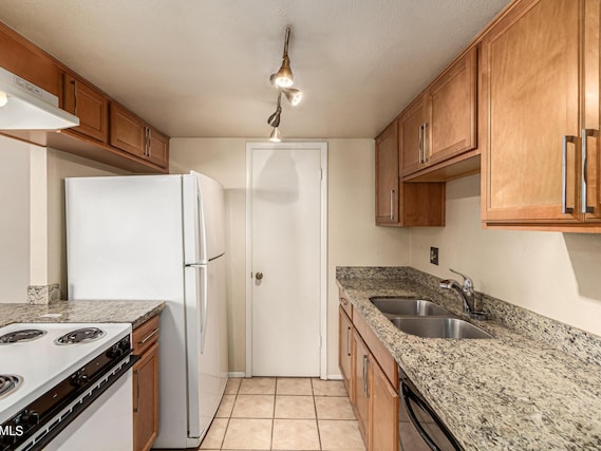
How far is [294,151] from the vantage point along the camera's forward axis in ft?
9.91

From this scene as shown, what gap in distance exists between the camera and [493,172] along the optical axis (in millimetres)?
1286

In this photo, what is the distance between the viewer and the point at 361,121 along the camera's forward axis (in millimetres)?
2539

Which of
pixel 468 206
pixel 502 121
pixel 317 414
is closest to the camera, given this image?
pixel 502 121

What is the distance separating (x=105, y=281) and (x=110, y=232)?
313 mm

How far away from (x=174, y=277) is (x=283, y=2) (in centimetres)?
159

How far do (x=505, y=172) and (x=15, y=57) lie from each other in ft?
6.59

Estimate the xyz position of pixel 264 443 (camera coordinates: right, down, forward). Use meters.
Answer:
(-0.24, 1.46, 2.13)

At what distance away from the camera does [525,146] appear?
1.11m

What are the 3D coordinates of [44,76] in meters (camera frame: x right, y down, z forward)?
(-1.19, -0.69, 1.44)

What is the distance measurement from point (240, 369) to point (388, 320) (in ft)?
6.10

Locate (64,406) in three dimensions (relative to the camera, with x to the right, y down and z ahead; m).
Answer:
(-0.83, 0.63, 1.09)

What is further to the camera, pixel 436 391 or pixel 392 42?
pixel 392 42

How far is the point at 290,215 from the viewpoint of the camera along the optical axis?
302cm

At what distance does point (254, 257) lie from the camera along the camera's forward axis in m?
3.00

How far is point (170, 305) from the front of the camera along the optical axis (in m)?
2.00

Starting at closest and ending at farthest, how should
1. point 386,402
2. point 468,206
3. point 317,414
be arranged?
point 386,402 → point 468,206 → point 317,414

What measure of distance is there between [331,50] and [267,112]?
885mm

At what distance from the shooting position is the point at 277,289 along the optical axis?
302cm

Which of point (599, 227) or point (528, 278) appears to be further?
point (528, 278)

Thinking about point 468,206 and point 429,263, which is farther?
point 429,263

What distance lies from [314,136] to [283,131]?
33cm

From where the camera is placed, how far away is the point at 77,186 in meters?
1.96
